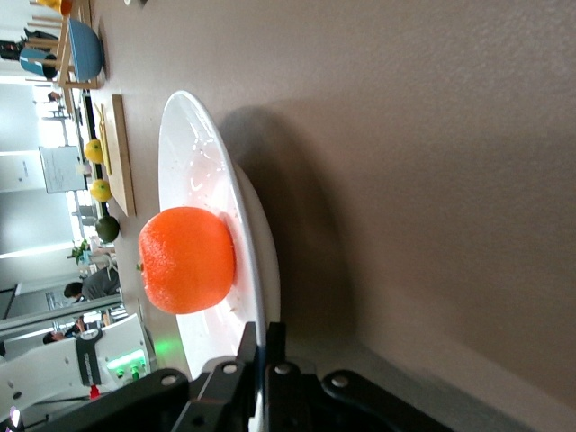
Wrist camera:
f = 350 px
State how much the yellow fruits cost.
Can't tell from the photo
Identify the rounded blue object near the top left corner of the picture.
It looks like a blue bowl.
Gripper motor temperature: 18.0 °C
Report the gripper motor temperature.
The gripper motor temperature is 18.0 °C.
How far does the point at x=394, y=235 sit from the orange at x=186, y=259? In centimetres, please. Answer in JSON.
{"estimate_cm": 13.0}
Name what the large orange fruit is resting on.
A white plate
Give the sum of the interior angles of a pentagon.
540 degrees
